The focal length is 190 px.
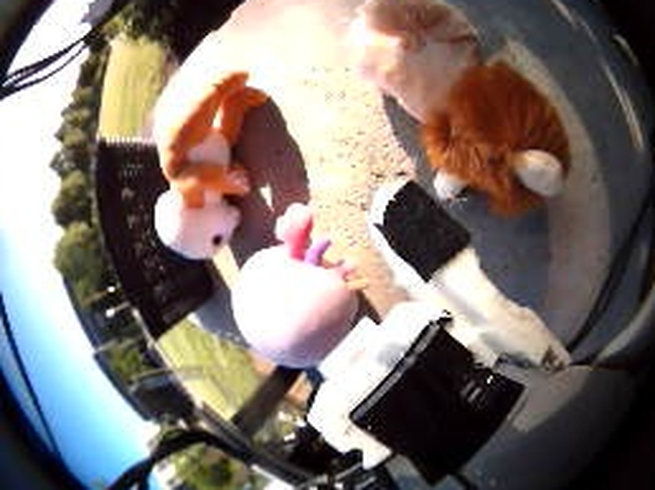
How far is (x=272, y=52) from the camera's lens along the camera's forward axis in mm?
135

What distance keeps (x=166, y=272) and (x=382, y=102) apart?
1.158 feet

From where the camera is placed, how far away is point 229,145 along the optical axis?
182 mm

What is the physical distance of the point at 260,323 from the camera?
0.438 feet

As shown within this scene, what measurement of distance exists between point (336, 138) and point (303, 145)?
0.110 ft

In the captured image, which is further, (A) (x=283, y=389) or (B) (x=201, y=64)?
(A) (x=283, y=389)

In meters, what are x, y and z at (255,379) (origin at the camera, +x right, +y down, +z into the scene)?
(-0.802, 1.549, 1.869)

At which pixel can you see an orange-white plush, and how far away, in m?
[199, 171], 0.140 m

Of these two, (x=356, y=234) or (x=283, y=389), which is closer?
(x=356, y=234)

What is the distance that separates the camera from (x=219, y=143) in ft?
0.528

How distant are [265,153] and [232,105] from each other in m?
0.062

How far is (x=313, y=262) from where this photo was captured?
0.453 ft

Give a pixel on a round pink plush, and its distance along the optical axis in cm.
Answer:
(288, 303), 12.5 cm

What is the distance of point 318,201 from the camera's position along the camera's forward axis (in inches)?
6.96

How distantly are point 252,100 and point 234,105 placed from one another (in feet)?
0.063

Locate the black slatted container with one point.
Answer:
(140, 242)

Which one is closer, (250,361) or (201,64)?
(201,64)

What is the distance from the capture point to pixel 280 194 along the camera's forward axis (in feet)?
0.628

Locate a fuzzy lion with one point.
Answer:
(491, 133)

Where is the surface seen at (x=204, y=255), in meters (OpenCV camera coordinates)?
(-0.135, 0.014, 0.190)

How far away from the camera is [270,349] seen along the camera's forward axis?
0.137 metres
